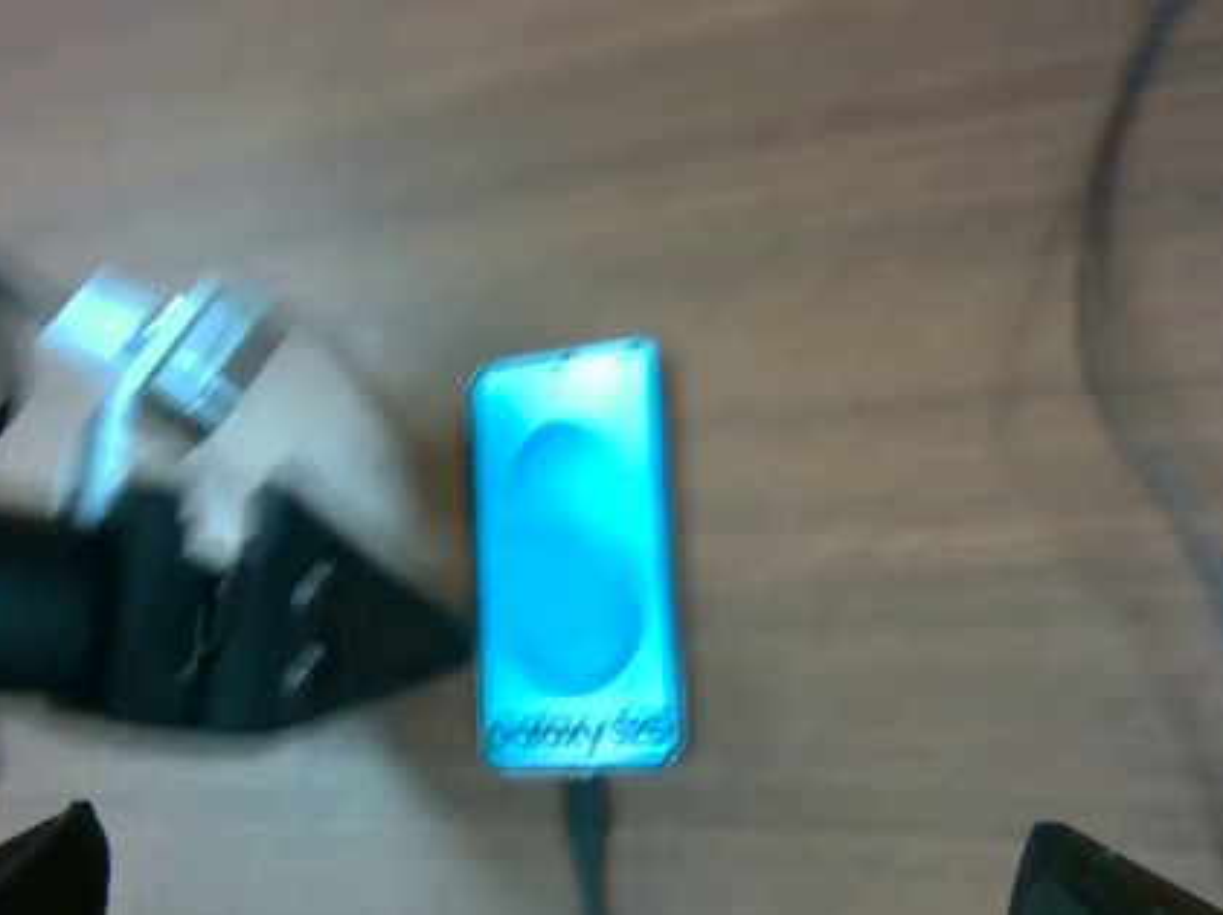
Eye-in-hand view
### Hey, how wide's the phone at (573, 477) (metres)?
Looks like 0.070 metres.

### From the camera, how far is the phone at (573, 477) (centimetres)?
33.2 centimetres.

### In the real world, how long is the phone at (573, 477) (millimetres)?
Around 147 millimetres long.

